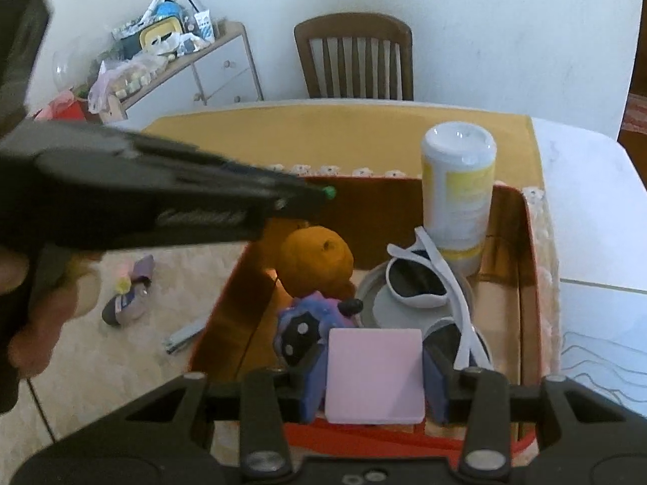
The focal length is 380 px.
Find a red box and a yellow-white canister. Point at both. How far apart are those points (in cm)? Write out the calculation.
Red box: at (528, 245), depth ≈ 22.3 cm
Yellow-white canister: at (459, 190), depth ≈ 20.7 cm
Gap in the image plane ≈ 5.8 cm
Depth gap = 22.3 - 20.7 = 1.6 cm
Distance = √(gap in the image plane² + depth gap²) = √(5.8² + 1.6²) = 6.0 cm
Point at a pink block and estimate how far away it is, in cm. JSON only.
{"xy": [375, 376], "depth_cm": 13.2}
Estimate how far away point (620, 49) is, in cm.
80.5
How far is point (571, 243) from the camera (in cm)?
29.5
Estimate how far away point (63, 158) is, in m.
0.07
